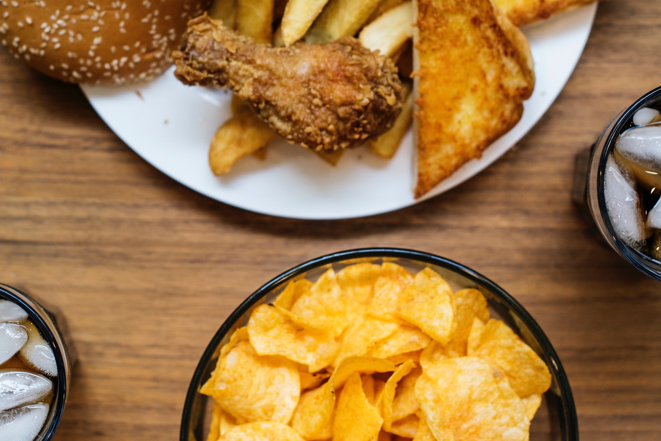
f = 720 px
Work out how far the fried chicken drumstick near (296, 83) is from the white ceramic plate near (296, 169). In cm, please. 5.6 centimeters
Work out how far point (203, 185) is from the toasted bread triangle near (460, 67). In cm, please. 13.7 centimeters
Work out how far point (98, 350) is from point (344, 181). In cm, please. 15.5 centimeters
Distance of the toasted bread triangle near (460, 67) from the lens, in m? 0.336 meters
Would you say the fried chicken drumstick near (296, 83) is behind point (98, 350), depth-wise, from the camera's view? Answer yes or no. no
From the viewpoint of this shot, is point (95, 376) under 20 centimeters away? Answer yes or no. no
